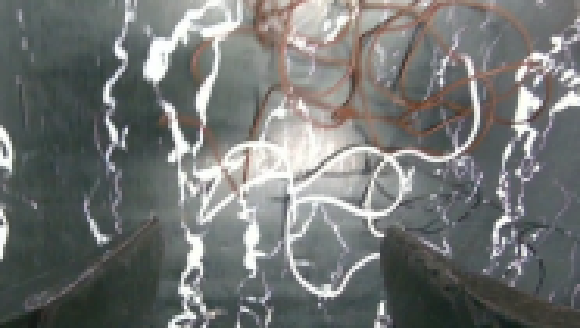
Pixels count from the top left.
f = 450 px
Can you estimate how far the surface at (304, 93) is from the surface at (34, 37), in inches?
About 5.3 in apart.
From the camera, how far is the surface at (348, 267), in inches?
Estimated at 11.2 in.
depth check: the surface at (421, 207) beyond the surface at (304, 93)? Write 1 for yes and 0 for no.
1
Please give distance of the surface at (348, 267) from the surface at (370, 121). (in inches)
About 3.7 in.
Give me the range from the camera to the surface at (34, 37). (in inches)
About 8.1 in from the camera.
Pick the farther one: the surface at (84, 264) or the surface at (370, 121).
The surface at (370, 121) is more distant.
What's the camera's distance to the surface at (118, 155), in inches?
Its depth is about 9.1 in.
